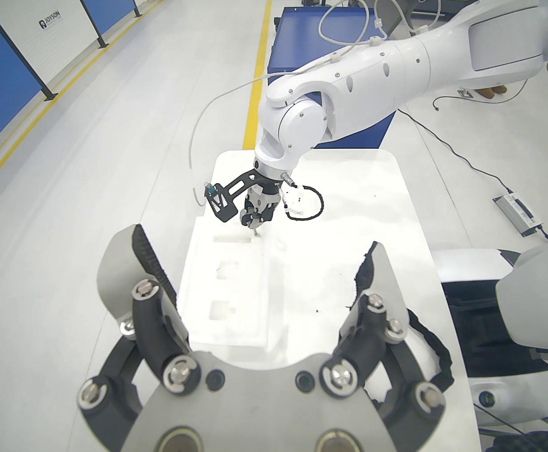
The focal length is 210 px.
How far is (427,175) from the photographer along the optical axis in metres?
1.482

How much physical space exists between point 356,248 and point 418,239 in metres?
0.167

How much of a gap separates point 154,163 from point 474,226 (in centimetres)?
221.3

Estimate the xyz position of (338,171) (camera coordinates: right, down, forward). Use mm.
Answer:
(204, -173, 682)

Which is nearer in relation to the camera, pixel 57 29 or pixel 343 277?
pixel 343 277

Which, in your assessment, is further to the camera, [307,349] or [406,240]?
[406,240]

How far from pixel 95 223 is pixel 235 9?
4150 millimetres

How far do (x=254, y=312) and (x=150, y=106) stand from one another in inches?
93.43

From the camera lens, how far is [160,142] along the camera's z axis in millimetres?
1705

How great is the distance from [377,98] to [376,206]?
36.6 cm

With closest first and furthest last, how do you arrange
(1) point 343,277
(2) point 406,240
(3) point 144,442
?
(3) point 144,442 < (1) point 343,277 < (2) point 406,240

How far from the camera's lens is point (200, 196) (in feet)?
4.651

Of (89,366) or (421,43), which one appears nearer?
(421,43)

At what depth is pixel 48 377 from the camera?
87.5cm

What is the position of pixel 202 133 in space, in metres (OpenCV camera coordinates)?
(-0.605, -0.782, 1.752)

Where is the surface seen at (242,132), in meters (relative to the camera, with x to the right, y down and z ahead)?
(-0.262, -0.770, 1.743)

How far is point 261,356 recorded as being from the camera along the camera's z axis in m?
0.418

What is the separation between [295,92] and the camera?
28.3 cm

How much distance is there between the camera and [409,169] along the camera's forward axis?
1.509m

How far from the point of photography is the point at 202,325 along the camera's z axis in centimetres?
42.1

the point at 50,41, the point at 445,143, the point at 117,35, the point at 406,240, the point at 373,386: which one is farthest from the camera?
the point at 117,35

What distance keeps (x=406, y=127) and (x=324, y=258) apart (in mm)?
1771

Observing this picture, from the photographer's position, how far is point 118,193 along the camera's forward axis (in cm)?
144.4
